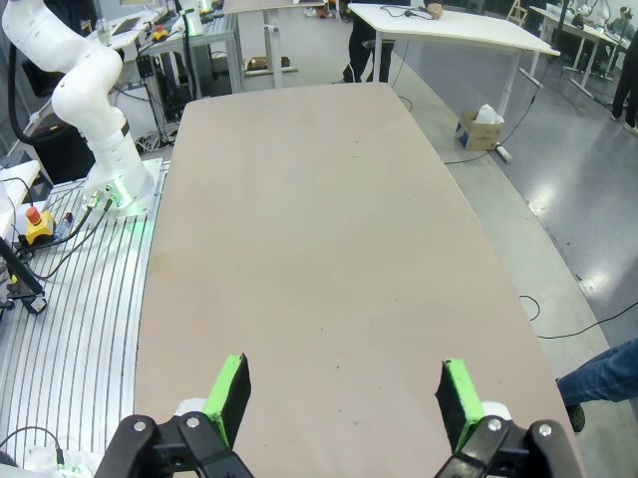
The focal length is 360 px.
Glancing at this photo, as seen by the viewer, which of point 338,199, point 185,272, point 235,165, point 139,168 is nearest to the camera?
point 185,272

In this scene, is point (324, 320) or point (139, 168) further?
point (139, 168)

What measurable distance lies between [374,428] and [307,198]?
42.9 cm

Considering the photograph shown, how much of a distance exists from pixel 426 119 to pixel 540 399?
2571mm

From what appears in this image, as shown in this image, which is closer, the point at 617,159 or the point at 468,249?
the point at 468,249

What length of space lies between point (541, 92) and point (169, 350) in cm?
433.3

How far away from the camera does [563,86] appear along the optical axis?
3.431m

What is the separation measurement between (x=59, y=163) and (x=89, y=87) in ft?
5.988

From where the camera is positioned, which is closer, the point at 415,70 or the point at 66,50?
the point at 66,50

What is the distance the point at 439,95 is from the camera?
9.468ft

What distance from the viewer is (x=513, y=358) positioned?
0.458 m

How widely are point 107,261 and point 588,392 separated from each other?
1529 millimetres

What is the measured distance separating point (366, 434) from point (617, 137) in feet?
13.547

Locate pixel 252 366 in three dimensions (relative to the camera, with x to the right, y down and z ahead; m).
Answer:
(-0.090, 0.160, 0.465)

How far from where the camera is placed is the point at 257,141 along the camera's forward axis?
80.1 cm

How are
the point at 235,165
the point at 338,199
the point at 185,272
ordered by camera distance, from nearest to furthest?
the point at 185,272 < the point at 338,199 < the point at 235,165

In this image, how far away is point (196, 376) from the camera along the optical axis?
1.488 feet

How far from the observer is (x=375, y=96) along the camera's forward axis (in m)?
0.949

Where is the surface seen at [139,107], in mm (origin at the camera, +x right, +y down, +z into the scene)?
(-1286, -1023, 2188)

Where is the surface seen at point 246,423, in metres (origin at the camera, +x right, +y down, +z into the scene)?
(-0.092, 0.223, 0.414)

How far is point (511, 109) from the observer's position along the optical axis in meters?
2.840

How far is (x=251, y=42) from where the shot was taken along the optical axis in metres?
3.581

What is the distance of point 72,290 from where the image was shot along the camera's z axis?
0.705 metres
